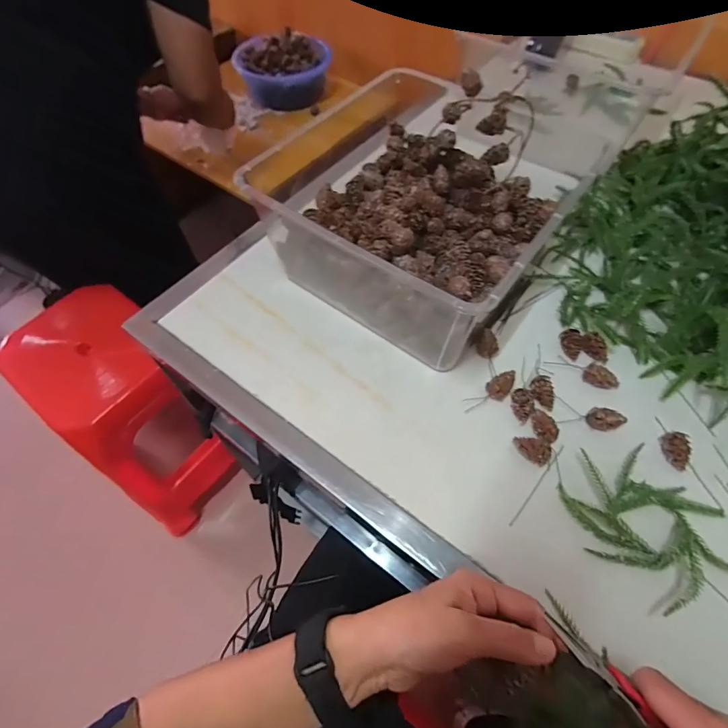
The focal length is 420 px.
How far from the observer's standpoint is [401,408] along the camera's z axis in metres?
0.45

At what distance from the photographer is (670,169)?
57.4 cm

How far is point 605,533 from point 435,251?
32.7cm

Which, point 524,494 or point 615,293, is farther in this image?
point 615,293

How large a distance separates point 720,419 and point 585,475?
0.16 meters

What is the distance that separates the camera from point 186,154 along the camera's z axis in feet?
3.64

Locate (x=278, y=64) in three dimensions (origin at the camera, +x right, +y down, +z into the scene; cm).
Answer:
(-24.1, -84.2, 116.9)

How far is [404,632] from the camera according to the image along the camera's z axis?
0.26 meters

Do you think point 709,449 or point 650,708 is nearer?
point 650,708

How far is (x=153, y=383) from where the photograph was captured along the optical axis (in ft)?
2.61

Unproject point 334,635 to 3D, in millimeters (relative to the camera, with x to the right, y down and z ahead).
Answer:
(-20, 178, 273)

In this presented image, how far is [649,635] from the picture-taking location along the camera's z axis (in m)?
0.34

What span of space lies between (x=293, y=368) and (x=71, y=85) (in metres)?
0.93

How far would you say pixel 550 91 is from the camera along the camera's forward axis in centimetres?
75.7

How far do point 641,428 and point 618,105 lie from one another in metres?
0.60

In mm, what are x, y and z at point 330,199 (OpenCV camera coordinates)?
(-41, -197, 498)

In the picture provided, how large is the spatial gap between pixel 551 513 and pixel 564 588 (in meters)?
0.06

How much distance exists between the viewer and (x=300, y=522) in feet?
2.80

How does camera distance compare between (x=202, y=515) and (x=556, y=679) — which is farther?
(x=202, y=515)

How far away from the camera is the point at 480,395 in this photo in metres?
0.44

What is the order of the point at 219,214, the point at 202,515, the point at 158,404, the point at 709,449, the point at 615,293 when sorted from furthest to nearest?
1. the point at 219,214
2. the point at 202,515
3. the point at 158,404
4. the point at 615,293
5. the point at 709,449

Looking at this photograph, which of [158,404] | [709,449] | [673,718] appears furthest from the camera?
[158,404]

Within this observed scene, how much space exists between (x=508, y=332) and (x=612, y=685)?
1.090ft
